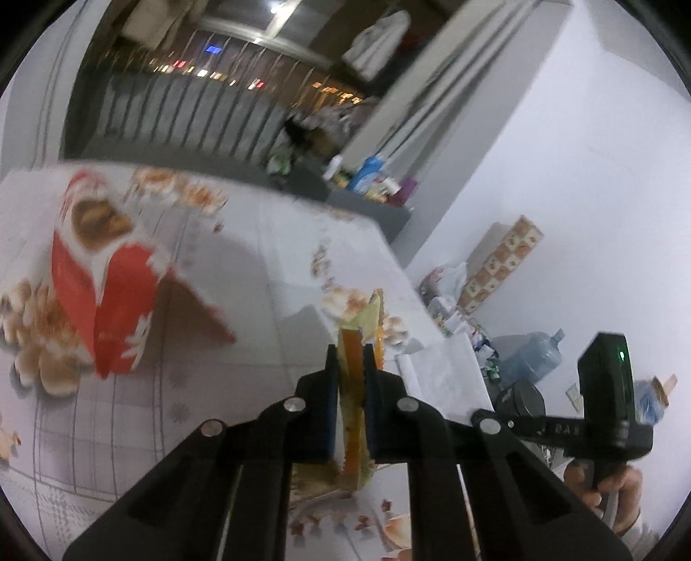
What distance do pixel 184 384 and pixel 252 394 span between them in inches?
2.05

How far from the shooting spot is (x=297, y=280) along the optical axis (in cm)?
30.8

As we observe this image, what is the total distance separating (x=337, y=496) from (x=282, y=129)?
2.426m

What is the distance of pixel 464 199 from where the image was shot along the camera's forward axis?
126.5cm

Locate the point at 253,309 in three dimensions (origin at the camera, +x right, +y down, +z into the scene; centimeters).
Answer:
(-8.7, 1.8, 24.0)

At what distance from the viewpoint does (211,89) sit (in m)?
1.435

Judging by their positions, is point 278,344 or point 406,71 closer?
point 278,344

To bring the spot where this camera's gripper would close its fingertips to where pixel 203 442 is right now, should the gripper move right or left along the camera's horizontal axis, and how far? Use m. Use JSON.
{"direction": "left", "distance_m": 0.038}

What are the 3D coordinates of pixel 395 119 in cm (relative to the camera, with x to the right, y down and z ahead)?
(26.3, -90.5, 117.3)

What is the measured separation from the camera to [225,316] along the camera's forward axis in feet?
0.708

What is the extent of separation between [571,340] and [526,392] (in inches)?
21.09

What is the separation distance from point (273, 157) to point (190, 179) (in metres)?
1.920

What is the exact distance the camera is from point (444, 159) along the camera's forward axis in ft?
4.233

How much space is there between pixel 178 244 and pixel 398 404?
275 mm

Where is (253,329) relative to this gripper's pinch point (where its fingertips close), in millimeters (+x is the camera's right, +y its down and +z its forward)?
(-81, 0, 92)

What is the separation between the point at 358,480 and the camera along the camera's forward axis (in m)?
0.108

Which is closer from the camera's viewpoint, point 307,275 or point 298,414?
point 298,414

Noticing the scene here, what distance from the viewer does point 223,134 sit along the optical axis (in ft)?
5.771

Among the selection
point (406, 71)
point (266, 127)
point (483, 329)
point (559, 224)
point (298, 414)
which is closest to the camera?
point (298, 414)

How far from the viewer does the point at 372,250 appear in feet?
1.534

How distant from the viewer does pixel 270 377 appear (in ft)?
0.643

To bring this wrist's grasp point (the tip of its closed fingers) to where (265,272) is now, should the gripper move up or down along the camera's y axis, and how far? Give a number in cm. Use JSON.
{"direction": "up", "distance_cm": 5.5}

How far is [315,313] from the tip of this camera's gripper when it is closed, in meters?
0.152

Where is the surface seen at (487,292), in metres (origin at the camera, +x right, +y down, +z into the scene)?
(0.911, 0.014, 1.535)

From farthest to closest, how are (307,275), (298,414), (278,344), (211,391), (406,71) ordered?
1. (406,71)
2. (307,275)
3. (278,344)
4. (211,391)
5. (298,414)

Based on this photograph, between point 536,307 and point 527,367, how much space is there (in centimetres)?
39.7

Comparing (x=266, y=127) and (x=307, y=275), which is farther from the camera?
(x=266, y=127)
